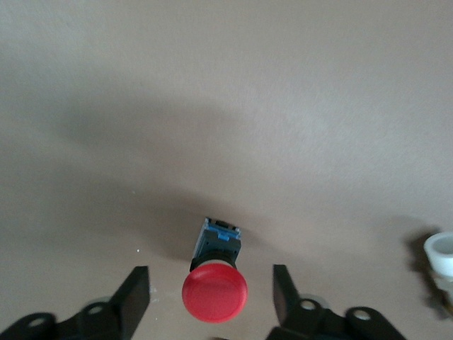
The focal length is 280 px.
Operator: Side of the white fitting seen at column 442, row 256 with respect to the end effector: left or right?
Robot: right
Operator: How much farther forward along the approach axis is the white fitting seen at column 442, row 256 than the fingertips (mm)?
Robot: 43
